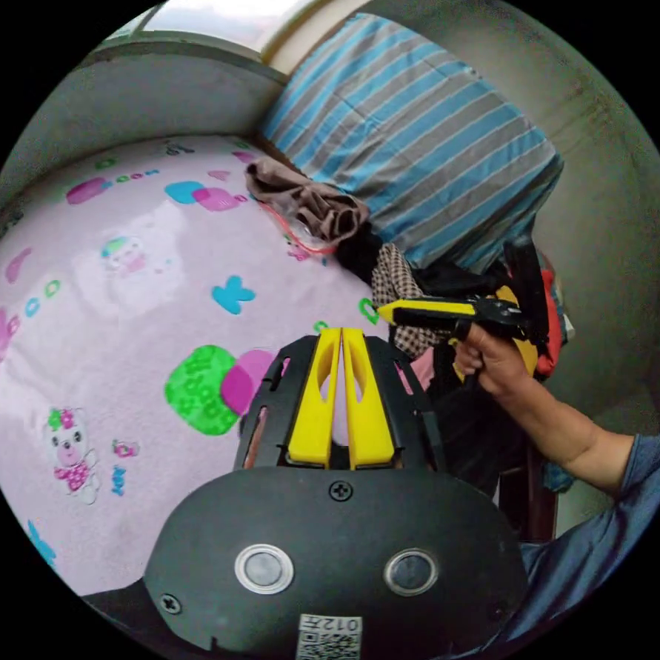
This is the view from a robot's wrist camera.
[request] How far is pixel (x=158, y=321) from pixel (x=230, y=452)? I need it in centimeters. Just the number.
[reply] 26.3
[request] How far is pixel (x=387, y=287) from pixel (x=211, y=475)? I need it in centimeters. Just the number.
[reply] 71.4
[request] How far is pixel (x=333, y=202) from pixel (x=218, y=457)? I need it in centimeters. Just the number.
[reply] 78.7
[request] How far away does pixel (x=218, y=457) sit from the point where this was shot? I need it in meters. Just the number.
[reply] 0.269
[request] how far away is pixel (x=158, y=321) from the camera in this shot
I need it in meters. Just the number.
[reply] 0.307
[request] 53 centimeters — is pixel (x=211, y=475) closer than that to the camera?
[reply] yes
